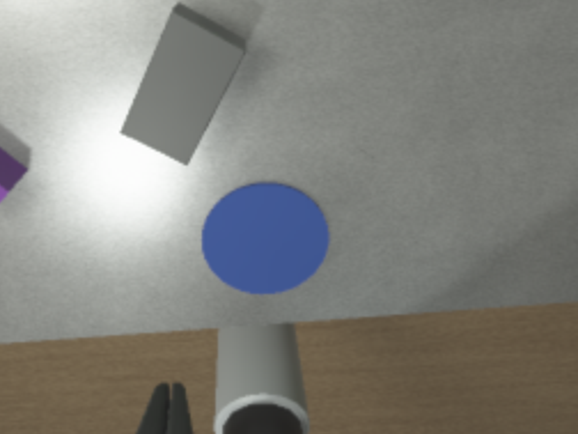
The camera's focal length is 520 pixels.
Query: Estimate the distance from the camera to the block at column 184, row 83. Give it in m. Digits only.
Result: 0.311
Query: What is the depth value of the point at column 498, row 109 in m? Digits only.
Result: 0.379
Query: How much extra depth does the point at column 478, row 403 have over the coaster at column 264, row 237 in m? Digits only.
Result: 0.996
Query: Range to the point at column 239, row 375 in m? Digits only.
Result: 0.491
